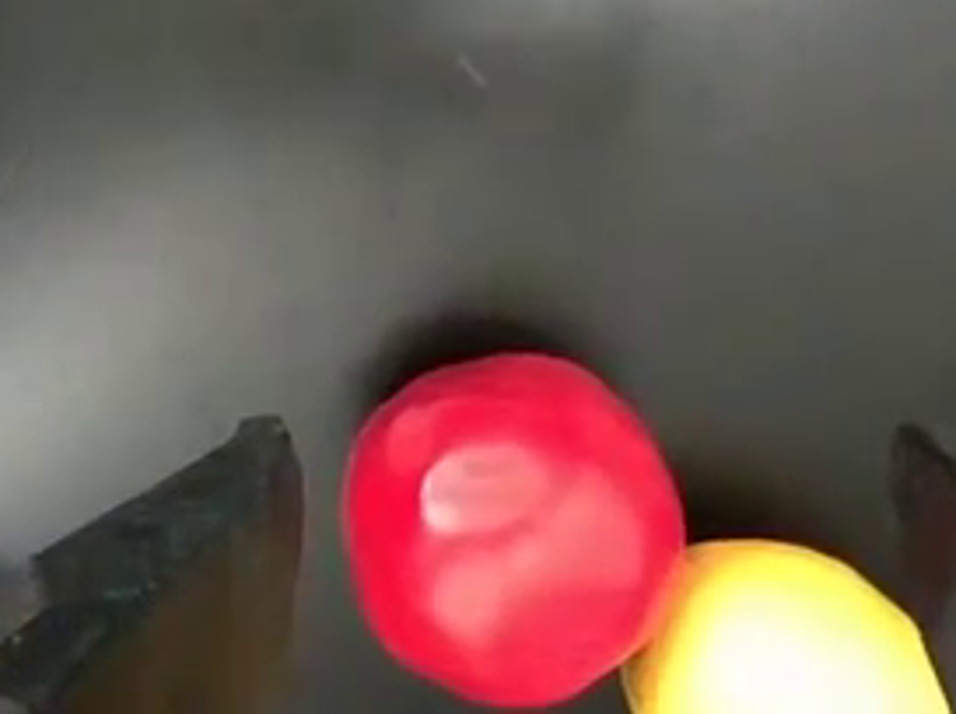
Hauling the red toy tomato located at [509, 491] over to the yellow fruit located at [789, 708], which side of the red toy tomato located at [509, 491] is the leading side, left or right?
Right.

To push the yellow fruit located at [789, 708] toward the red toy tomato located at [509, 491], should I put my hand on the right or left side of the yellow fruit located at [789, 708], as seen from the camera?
Right.

